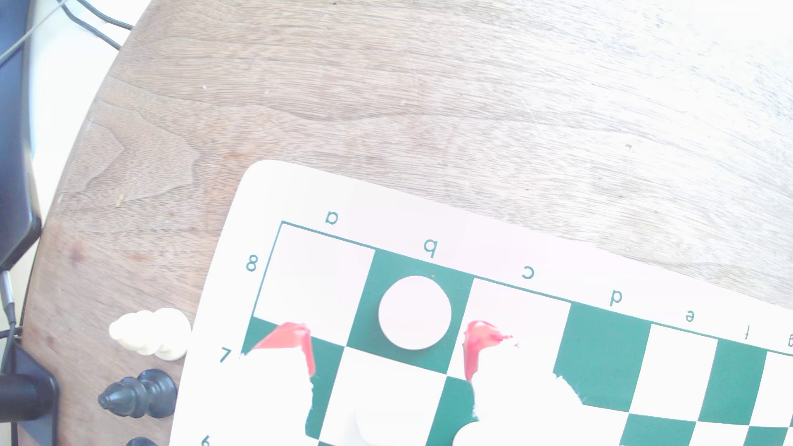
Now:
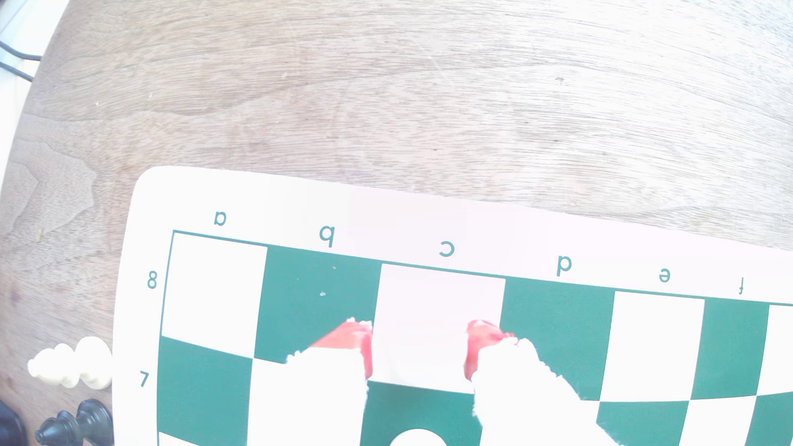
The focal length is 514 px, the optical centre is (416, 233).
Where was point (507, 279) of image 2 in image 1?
[572, 303]
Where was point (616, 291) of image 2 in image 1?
[652, 324]
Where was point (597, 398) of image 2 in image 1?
[627, 410]
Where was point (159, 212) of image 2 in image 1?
[268, 202]
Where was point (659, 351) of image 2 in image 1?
[679, 377]
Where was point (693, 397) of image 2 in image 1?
[700, 419]
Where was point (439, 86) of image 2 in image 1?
[534, 137]
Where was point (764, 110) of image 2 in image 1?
[782, 190]
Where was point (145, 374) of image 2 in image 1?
[227, 351]
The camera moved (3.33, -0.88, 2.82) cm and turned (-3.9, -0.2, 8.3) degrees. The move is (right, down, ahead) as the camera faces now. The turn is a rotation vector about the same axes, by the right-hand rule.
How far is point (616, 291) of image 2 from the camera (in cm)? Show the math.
Match in image 1: (652, 324)
Lens distortion: too large to triangulate
Depth ≈ 15.3 cm
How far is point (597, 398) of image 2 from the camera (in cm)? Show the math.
Match in image 1: (627, 410)
Lens distortion: too large to triangulate
Depth ≈ 14.8 cm
